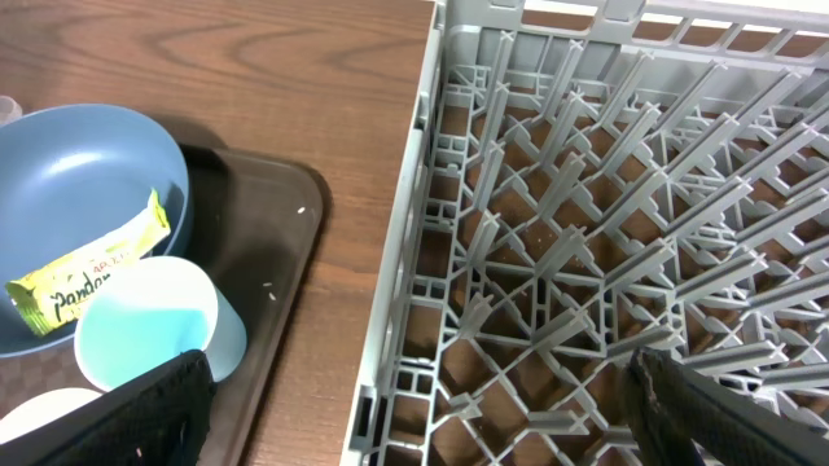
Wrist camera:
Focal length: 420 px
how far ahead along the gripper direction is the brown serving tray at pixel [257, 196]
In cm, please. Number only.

27.1

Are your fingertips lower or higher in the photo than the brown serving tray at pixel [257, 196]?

lower

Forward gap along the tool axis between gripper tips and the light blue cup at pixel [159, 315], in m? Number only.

0.149

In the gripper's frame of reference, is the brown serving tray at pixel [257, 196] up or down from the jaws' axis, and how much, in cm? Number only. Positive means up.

-5.3

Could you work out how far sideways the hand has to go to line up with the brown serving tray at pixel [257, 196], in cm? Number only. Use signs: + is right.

-13.5

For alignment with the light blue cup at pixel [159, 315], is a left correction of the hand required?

yes

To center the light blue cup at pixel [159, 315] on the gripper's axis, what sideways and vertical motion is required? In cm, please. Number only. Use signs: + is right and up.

[-16.3, -9.0]

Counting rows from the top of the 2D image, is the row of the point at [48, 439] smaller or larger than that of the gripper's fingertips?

larger

